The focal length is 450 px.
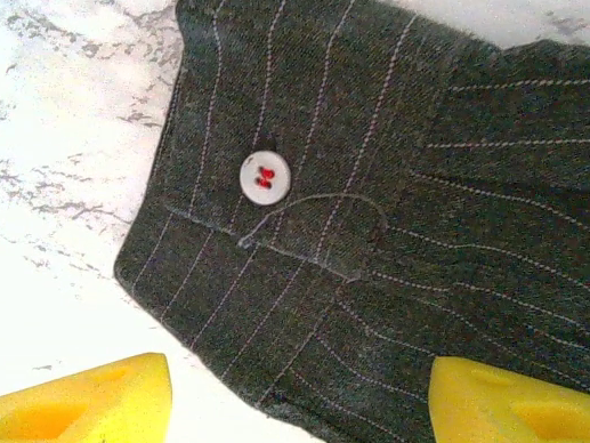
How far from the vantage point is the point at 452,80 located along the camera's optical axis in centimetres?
7.8

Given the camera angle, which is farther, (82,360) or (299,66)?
(82,360)

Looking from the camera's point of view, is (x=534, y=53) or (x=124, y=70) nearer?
(x=534, y=53)

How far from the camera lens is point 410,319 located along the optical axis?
9.7 cm

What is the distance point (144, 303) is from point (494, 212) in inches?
3.60

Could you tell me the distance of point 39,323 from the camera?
0.158m

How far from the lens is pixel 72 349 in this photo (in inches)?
6.16

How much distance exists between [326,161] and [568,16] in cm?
4.9

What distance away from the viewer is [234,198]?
10.3 centimetres

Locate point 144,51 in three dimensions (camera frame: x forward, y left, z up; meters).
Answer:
(0.103, 0.035, 0.040)

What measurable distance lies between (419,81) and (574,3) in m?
0.027

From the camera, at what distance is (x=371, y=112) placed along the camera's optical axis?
8.5 cm

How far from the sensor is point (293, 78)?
88 millimetres

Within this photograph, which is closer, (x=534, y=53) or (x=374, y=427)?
(x=534, y=53)

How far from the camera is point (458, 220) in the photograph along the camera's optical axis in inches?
3.41

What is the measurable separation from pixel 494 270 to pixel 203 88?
0.071 meters

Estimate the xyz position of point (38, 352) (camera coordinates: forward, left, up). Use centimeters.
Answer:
(16.5, 9.3, -4.8)

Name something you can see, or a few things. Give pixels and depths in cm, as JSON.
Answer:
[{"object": "white button", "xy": [266, 178], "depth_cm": 9.8}]
